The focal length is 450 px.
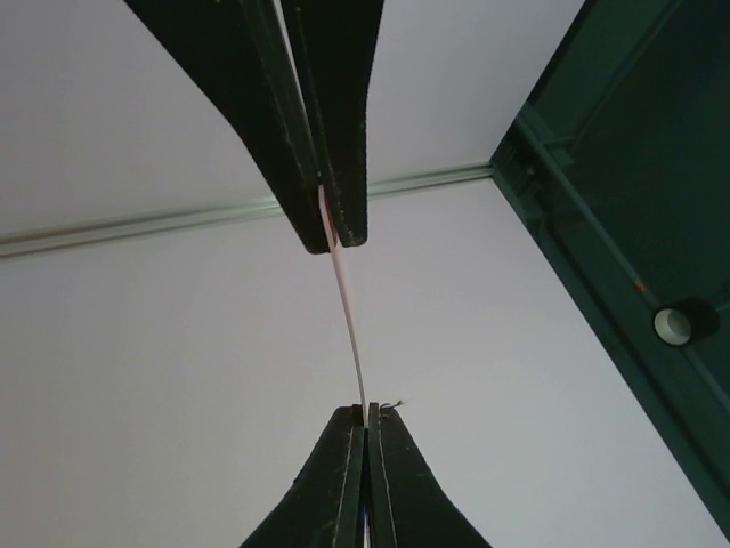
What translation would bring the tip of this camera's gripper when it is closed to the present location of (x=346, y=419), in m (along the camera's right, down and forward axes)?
(-0.004, -0.005, -0.009)

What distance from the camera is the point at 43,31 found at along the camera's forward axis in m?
0.42

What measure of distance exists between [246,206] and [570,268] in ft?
5.67

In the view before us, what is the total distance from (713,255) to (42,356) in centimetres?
183.0

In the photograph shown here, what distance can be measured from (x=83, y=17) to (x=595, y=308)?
201.2 centimetres

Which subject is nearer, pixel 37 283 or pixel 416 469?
pixel 416 469

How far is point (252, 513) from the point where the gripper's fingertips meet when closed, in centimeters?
51.6

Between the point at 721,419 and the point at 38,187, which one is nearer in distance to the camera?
the point at 38,187

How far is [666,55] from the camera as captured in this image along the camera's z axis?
1.45m

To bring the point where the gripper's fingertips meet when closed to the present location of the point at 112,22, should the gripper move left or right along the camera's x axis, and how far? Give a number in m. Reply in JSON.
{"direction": "left", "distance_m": 0.242}

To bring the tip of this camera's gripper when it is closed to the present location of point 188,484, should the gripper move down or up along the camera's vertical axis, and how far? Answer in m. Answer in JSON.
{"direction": "down", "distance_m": 0.221}

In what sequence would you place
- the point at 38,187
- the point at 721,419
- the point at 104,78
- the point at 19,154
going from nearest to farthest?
1. the point at 104,78
2. the point at 19,154
3. the point at 38,187
4. the point at 721,419

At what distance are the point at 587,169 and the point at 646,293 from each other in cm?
55.1

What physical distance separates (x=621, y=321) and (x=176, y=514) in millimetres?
1858

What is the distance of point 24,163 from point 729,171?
5.788 feet

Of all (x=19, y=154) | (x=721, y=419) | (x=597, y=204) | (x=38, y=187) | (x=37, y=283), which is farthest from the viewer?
(x=597, y=204)

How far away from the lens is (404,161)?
2.497ft

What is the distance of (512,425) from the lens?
24.21 inches

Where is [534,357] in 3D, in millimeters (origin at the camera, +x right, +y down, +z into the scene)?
(260, 131, 673)

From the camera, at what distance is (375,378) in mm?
620

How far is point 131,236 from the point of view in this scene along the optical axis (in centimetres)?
67.5

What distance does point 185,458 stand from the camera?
545mm

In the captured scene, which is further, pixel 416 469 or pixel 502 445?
pixel 502 445

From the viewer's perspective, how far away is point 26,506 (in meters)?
0.49

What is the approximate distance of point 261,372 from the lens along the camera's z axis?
614 millimetres

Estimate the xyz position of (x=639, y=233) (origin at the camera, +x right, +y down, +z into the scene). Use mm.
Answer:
(1065, -143, 1707)

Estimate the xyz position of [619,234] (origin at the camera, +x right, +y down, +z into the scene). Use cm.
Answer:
(103.7, -14.5, 178.8)
